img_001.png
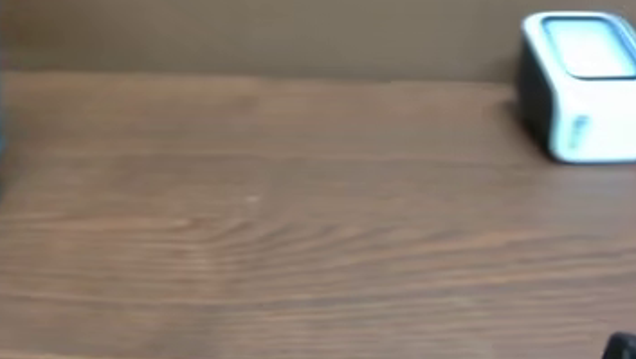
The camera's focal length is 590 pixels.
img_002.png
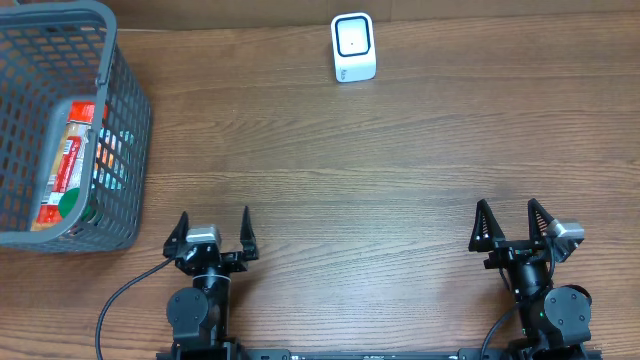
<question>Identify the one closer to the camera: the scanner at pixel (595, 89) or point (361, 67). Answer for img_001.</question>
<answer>The scanner at pixel (595, 89) is nearer the lens.</answer>
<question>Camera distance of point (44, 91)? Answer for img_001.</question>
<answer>Close to 574 millimetres.</answer>
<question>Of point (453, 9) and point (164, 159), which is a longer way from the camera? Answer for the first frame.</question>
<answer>That would be point (453, 9).</answer>
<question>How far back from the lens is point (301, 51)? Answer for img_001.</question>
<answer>Roughly 620 millimetres from the viewpoint.</answer>
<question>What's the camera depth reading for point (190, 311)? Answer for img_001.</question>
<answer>I'd say 332 millimetres.</answer>
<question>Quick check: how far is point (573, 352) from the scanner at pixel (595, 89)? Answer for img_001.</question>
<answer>Best guess: 231 millimetres.</answer>
